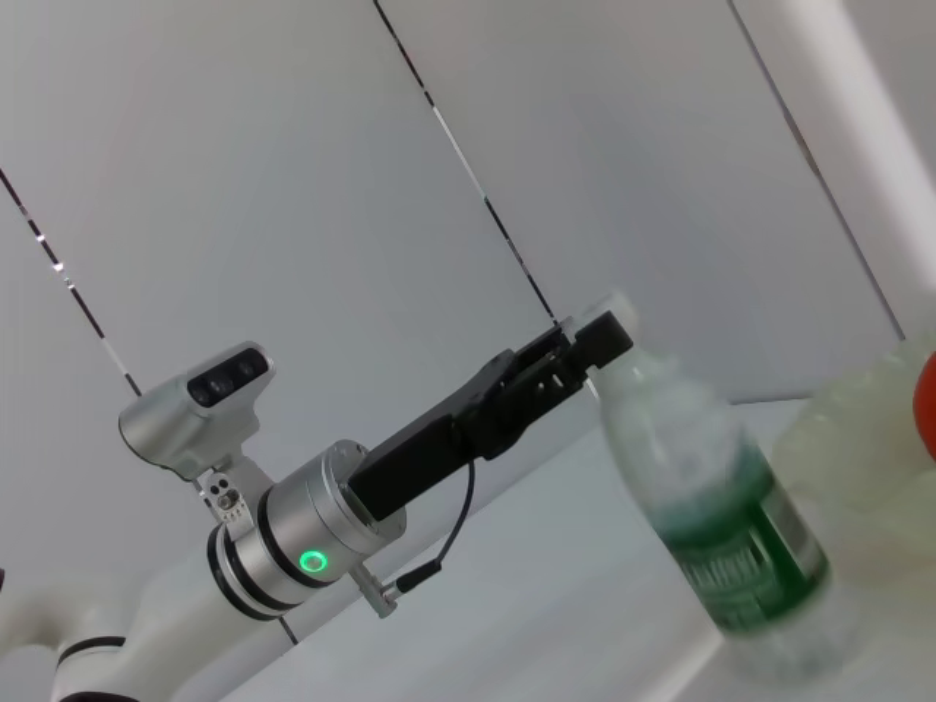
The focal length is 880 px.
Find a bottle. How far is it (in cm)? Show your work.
Location: (707, 490)
Edges: (623, 356), (821, 672)
Size in the image = sqrt((821 - 623)^2 + (672 - 356)^2) = 373 px
Physical size ≈ 16.1 cm
Distance from the camera = focal length * physical size / size in the image = 880 * 16.1 / 373 = 38.0 cm
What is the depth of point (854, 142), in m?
0.57
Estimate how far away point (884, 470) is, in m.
0.49
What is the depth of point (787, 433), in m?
0.52
